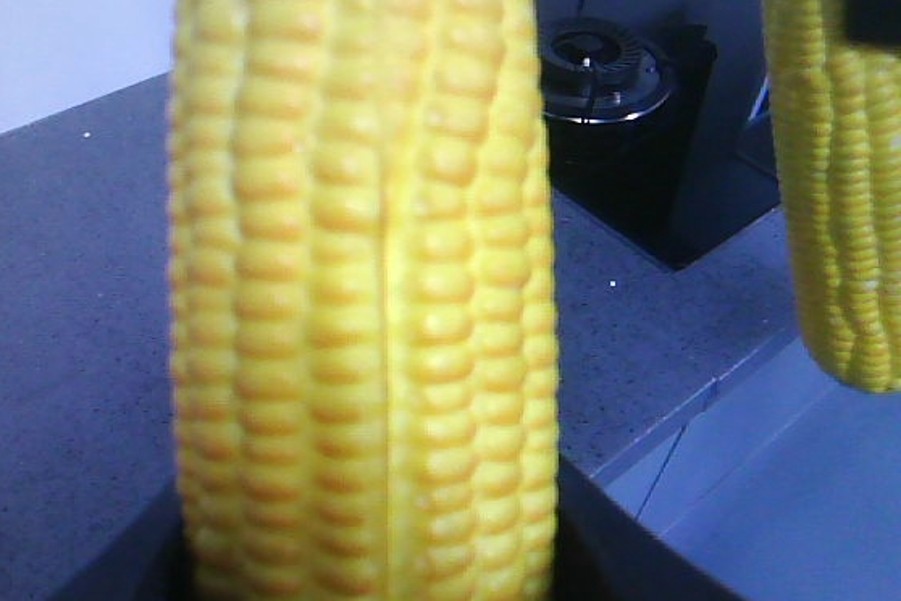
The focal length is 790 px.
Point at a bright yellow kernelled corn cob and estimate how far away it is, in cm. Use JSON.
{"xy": [364, 357], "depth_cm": 8.5}
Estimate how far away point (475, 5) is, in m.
0.086
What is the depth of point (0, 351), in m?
0.556
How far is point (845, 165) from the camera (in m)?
0.234
